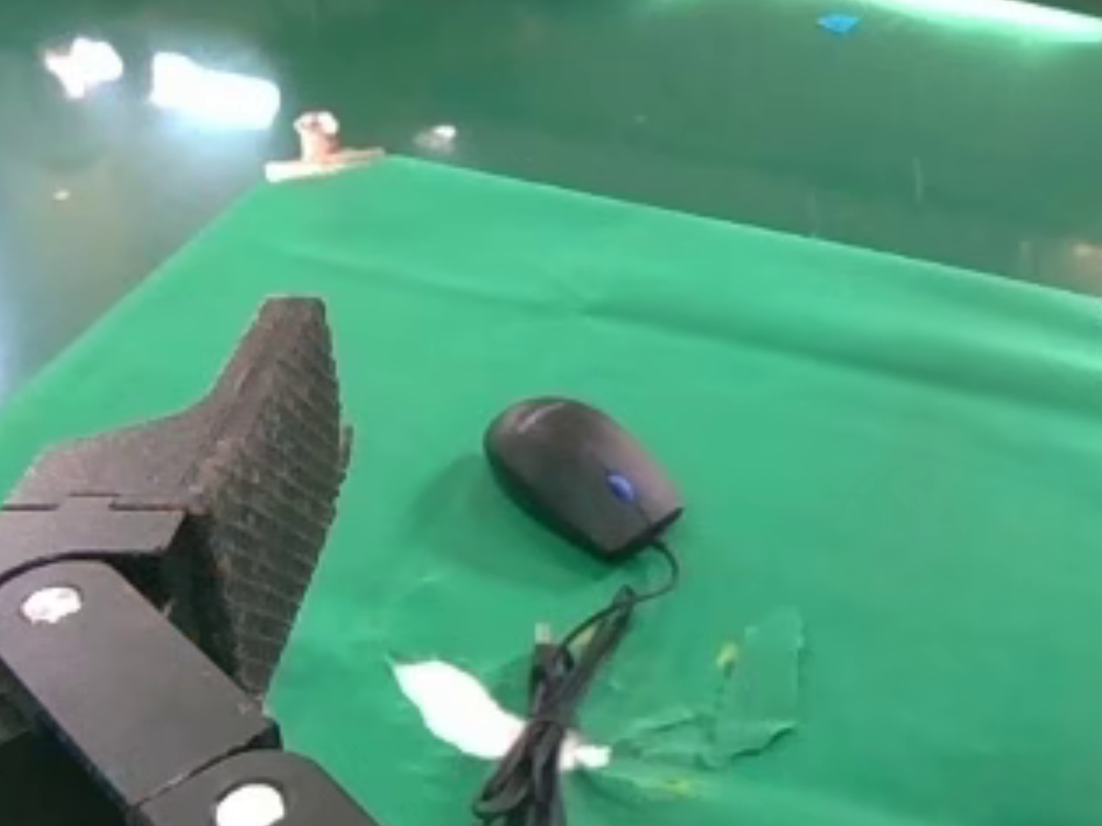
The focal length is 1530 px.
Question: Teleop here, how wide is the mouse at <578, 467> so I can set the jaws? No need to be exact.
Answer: 6 cm

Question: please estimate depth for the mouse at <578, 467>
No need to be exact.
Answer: 74 cm

